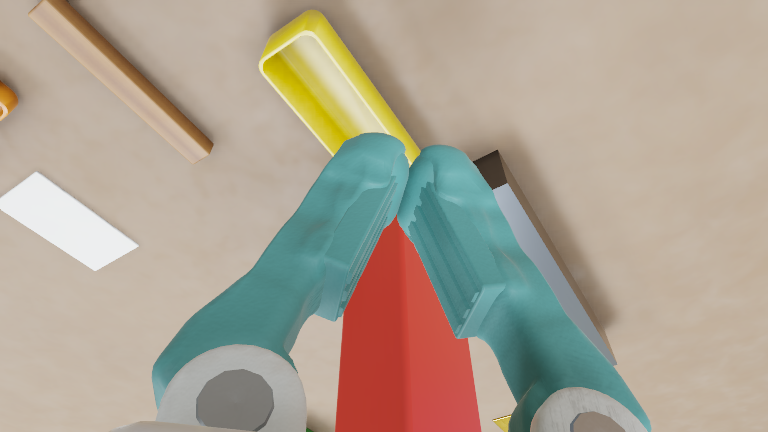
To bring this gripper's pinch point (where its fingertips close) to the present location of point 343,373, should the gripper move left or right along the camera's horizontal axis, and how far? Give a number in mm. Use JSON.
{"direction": "left", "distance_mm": 24}

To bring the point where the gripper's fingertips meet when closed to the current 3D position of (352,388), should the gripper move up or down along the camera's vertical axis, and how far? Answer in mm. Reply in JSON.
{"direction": "down", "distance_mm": 90}

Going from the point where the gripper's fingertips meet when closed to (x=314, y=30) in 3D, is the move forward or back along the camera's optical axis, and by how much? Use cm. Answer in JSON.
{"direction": "forward", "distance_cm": 22.6}

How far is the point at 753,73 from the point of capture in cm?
41.4

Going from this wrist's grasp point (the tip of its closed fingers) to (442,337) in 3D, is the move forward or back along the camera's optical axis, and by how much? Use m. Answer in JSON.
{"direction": "forward", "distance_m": 0.154}

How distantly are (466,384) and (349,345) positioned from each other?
0.073 m

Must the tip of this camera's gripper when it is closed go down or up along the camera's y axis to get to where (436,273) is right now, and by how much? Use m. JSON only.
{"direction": "down", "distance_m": 0.022}

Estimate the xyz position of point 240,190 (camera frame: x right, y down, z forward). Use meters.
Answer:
(-0.141, -0.025, 0.496)

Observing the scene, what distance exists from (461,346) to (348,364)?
81mm

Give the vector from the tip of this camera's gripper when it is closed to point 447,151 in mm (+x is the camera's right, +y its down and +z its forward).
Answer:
(9, -4, -13)

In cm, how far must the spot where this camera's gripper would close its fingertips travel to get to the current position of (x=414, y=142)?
33.5

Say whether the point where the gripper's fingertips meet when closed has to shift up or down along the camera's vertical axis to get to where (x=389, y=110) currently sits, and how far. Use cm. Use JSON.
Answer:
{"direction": "up", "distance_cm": 7.9}

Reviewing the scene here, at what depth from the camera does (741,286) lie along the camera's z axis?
1.950 ft

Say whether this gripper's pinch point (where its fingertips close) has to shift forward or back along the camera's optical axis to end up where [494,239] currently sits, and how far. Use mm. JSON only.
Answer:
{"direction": "back", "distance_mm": 22}

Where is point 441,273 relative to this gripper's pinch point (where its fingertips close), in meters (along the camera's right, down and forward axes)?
(0.007, 0.022, -0.019)

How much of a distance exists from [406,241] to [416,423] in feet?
0.351

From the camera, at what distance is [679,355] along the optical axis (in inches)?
27.24

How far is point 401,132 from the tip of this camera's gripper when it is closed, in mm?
312

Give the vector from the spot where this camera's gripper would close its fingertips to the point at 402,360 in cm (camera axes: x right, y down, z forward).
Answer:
(0.4, 7.6, 10.6)

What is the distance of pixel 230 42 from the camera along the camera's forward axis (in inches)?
15.58
